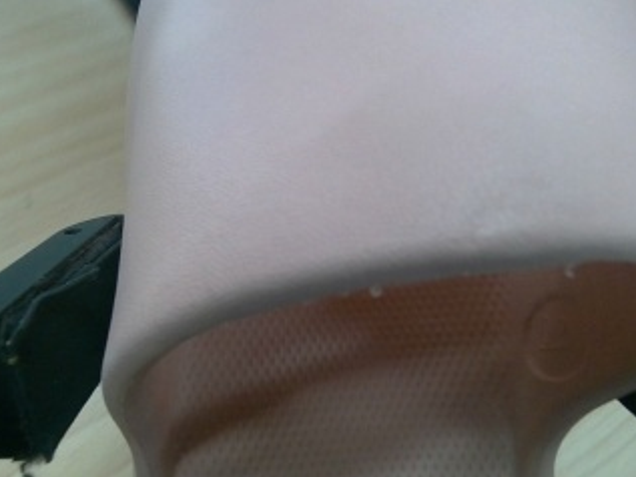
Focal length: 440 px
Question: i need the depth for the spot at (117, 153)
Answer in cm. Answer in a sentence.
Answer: Relative to the camera, the spot at (117, 153) sits at a depth of 19.0 centimeters.

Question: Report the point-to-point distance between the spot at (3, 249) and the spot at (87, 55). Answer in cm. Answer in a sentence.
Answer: From the spot at (3, 249) to the spot at (87, 55) it is 10.0 centimeters.

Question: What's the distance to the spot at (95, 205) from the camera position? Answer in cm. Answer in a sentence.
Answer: The spot at (95, 205) is at a depth of 18.1 centimeters.

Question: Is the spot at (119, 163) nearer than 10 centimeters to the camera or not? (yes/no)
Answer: no

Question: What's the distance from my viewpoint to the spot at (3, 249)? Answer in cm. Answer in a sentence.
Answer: The camera sees the spot at (3, 249) at a depth of 17.1 centimeters.

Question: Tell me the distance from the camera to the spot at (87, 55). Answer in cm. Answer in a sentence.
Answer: Looking through the camera, the spot at (87, 55) is about 20.7 centimeters away.

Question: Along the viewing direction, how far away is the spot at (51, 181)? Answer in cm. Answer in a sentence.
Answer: In camera coordinates, the spot at (51, 181) has a depth of 18.3 centimeters.

